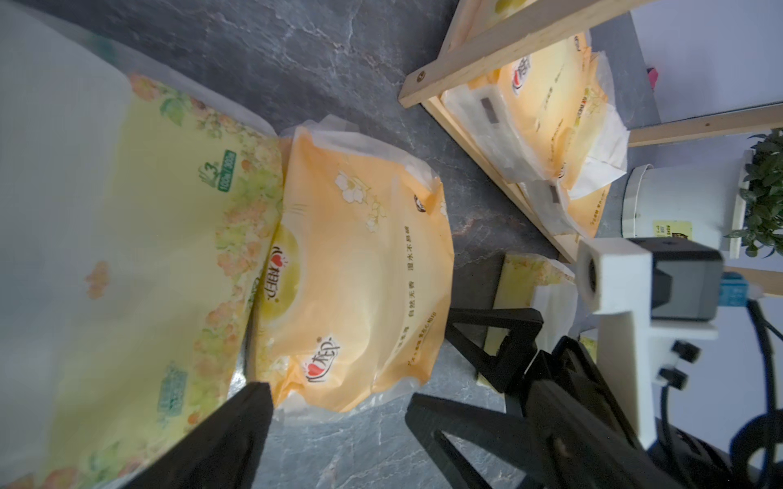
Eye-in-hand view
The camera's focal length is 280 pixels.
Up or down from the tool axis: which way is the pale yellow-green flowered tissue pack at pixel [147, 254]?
up

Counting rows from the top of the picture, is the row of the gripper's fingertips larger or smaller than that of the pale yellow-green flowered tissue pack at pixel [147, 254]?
larger

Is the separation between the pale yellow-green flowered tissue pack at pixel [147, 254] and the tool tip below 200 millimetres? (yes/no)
yes

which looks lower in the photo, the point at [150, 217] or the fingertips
the fingertips

